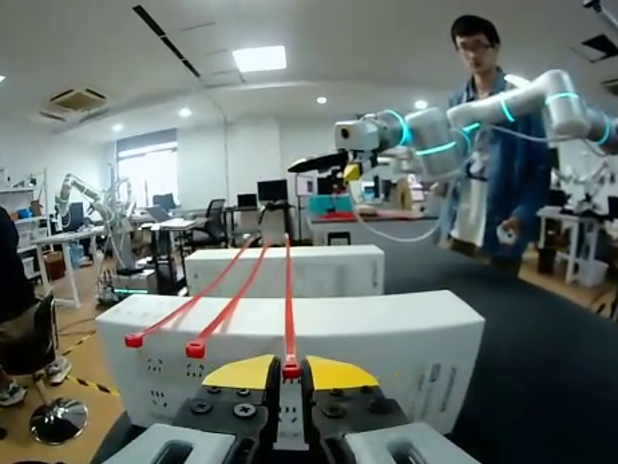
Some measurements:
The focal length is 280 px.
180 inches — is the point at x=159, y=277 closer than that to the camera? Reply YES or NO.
YES
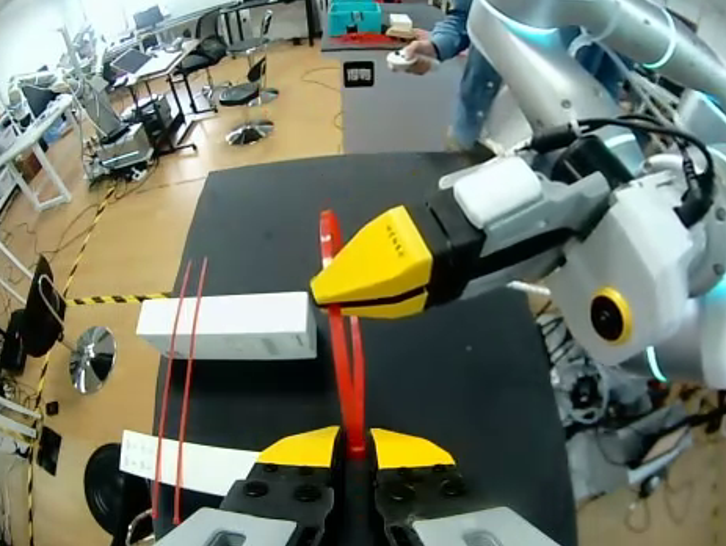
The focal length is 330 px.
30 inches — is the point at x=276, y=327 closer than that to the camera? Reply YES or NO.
YES
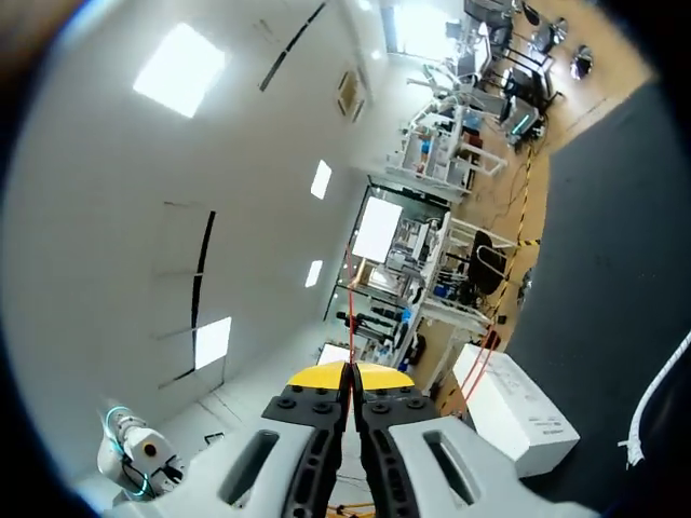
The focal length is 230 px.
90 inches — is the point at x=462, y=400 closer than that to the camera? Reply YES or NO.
YES
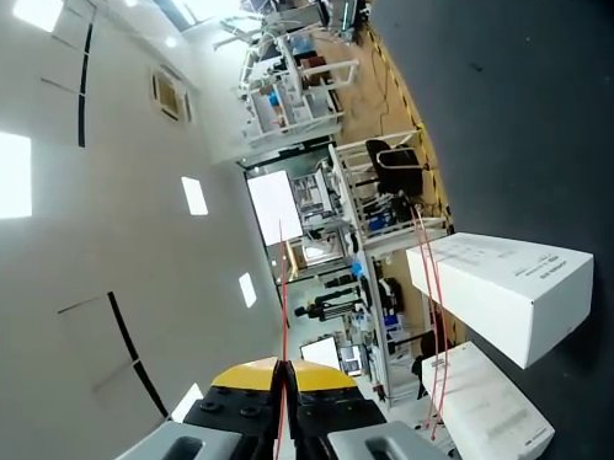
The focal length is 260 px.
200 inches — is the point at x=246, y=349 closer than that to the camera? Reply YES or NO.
YES
